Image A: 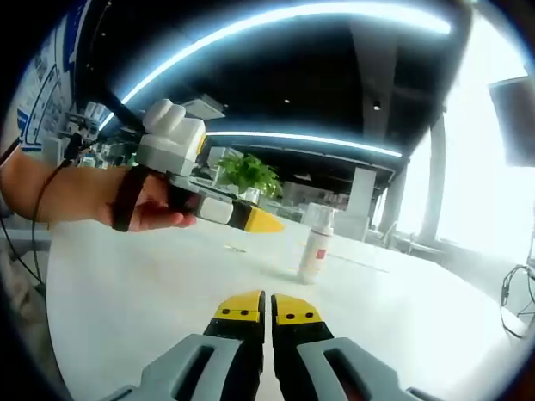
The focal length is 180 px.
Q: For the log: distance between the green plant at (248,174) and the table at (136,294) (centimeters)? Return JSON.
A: {"answer_cm": 83.5}
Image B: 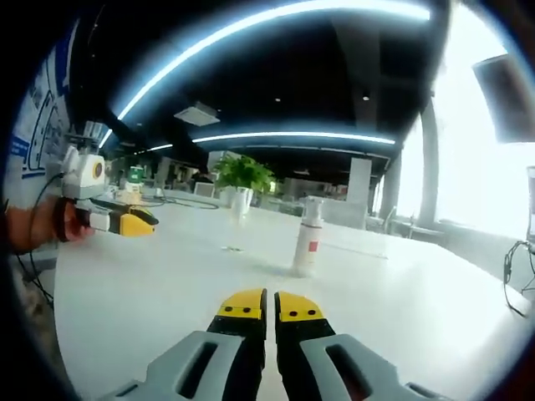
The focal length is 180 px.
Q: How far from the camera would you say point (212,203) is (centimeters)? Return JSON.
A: {"answer_cm": 111.2}
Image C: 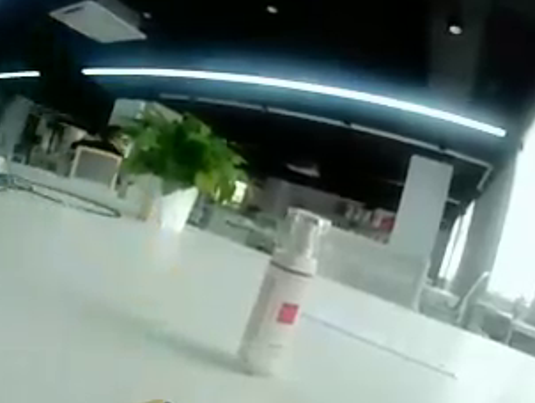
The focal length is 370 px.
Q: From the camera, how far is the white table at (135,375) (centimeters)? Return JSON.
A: {"answer_cm": 19.6}
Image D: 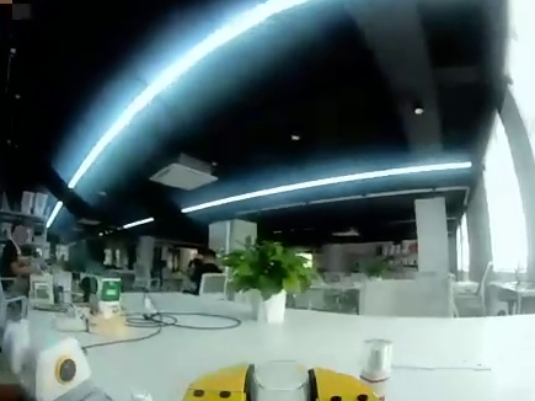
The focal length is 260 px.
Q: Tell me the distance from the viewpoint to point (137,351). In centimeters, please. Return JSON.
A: {"answer_cm": 48.6}
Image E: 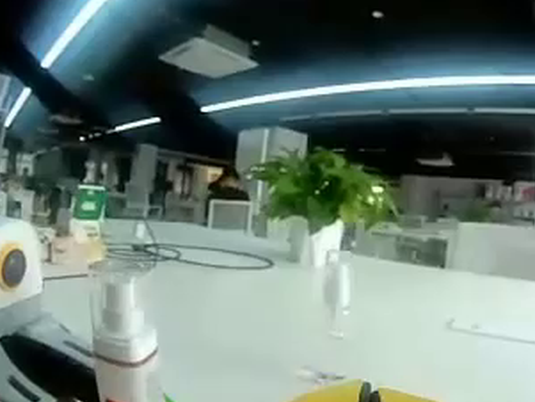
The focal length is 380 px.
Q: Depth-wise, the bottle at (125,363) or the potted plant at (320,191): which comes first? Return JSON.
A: {"answer": "bottle"}
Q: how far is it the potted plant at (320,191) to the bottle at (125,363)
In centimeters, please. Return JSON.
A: {"answer_cm": 80.1}
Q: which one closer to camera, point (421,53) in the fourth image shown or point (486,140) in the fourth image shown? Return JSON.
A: {"answer": "point (421,53) in the fourth image shown"}
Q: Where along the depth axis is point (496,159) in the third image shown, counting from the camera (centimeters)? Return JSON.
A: {"answer_cm": 430.4}
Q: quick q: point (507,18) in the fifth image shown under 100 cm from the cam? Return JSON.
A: {"answer": false}
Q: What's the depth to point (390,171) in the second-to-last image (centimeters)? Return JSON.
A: {"answer_cm": 356.6}
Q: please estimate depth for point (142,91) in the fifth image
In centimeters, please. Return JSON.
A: {"answer_cm": 513.9}
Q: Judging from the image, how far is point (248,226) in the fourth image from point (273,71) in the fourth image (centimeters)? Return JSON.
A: {"answer_cm": 369.6}
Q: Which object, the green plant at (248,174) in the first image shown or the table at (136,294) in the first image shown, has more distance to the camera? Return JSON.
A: {"answer": "green plant"}
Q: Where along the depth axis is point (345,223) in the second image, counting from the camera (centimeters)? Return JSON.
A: {"answer_cm": 112.4}
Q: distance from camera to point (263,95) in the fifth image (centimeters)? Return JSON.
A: {"answer_cm": 481.8}
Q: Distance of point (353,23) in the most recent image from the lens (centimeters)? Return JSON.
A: {"answer_cm": 312.4}
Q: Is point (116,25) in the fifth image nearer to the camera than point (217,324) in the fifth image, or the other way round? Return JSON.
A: {"answer": "point (217,324) in the fifth image"}
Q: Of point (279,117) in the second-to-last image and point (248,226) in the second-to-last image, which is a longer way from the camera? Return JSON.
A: {"answer": "point (248,226) in the second-to-last image"}
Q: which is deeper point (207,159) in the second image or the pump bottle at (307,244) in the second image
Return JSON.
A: {"answer": "point (207,159) in the second image"}
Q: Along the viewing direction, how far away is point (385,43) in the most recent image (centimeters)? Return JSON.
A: {"answer_cm": 330.2}
